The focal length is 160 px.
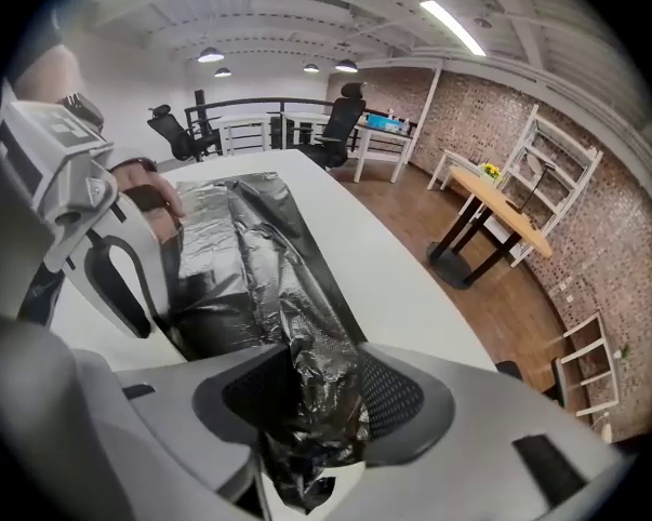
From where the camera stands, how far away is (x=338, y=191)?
31.7cm

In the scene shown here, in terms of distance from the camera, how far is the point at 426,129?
8.565 ft

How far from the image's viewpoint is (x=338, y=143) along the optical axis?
1306mm

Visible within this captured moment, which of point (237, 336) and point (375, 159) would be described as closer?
point (237, 336)

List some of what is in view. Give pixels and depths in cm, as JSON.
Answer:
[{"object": "bag", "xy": [318, 386], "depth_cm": 10.5}]

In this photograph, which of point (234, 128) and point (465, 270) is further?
point (234, 128)

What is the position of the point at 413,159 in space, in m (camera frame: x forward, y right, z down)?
(3.209, 2.068, -2.388)

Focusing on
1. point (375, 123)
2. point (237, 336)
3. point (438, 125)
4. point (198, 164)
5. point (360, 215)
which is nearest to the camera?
point (237, 336)

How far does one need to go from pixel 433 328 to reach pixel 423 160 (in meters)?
4.214

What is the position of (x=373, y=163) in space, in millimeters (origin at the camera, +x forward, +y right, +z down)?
(2900, 950, -1932)

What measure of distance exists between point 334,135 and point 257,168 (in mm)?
1457

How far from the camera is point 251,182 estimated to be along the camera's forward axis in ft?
0.978

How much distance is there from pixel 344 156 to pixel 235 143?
76.68 inches

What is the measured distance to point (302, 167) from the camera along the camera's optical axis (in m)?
0.387

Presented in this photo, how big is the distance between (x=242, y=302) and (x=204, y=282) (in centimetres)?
5.1

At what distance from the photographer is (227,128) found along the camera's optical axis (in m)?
1.693

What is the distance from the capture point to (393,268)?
0.200 meters

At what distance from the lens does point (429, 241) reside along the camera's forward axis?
5.122 ft
